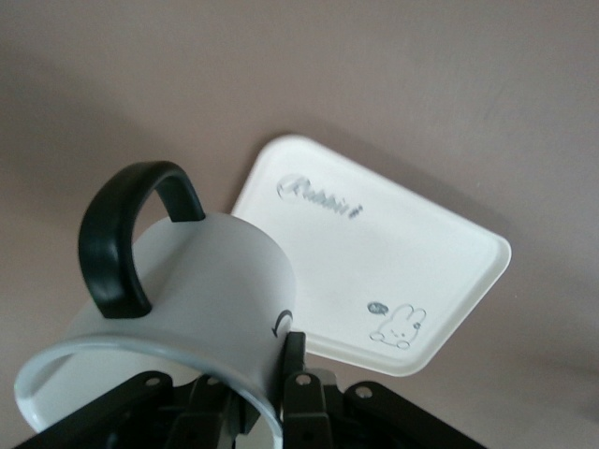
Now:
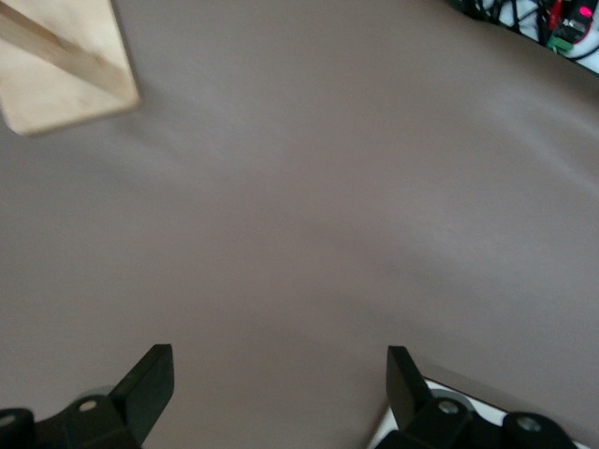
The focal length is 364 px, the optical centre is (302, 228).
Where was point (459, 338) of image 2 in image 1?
[359, 75]
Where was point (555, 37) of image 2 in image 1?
out of view
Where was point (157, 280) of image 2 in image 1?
out of view
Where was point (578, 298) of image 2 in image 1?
[550, 17]
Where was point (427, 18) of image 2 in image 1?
out of view
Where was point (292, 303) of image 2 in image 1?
out of view
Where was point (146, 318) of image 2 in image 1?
out of view
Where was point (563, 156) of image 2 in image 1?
out of view
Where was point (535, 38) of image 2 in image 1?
out of view
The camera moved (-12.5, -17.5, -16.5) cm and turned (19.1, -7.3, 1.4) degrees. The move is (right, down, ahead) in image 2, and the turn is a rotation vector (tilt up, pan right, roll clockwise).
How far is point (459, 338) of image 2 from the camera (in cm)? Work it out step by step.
Same point in image 1: (359, 75)
Lens distortion: small
Corrected for the turn = (359, 75) rotated by (-19.1, 7.3, -1.4) degrees = (399, 201)
Shift in y = 201 - 338 = -137 px
Pixels from centre = 201 - 228 = -27 px
Depth = (focal length × move down - pixels from centre × move ahead) / shift = (364 × (-17.5) - (-27) × (-16.5)) / (-137) = (-6370 - 445.5) / (-137) = -6815.5 / (-137) = 49.7 cm
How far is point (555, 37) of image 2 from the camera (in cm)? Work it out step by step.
Same point in image 1: out of view, so can't triangulate
Depth by eye ≈ 43.7 cm
